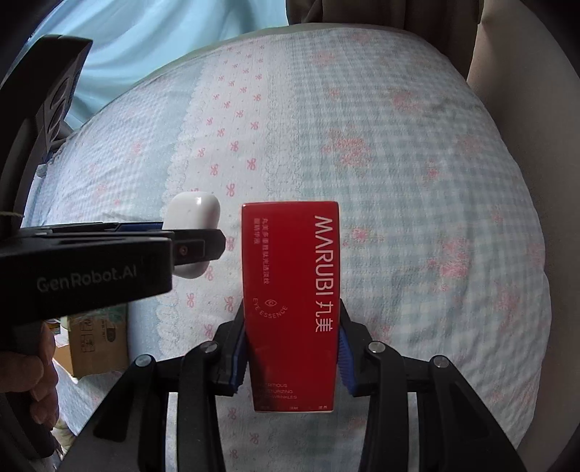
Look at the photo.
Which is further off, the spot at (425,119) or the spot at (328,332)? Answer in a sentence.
That would be the spot at (425,119).
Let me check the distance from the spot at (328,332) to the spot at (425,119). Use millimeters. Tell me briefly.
approx 291 millimetres
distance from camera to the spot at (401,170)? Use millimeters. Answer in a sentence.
It's 211 millimetres away.
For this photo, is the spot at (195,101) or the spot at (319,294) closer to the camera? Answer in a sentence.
The spot at (319,294) is closer to the camera.
